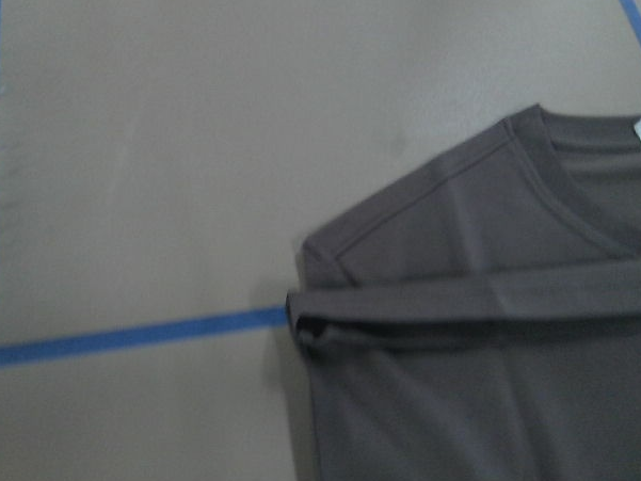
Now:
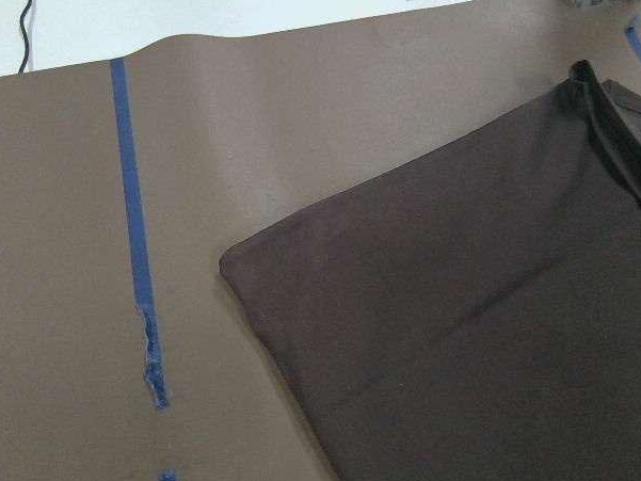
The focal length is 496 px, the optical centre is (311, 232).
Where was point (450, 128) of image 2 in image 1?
out of view
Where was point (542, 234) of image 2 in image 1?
out of view
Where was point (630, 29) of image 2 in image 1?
out of view
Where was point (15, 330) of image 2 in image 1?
out of view
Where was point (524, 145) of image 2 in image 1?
out of view
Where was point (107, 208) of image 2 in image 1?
out of view
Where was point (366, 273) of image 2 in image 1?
out of view
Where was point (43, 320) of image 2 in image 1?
out of view
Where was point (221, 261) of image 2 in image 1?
out of view
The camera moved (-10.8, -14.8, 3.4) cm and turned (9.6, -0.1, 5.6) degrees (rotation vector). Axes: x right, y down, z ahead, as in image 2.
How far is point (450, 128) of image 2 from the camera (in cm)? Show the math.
Same point in image 1: out of view, so can't triangulate
Estimated depth: about 35.1 cm
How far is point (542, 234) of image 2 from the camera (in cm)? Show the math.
Same point in image 1: out of view, so can't triangulate
Estimated depth: about 31.4 cm
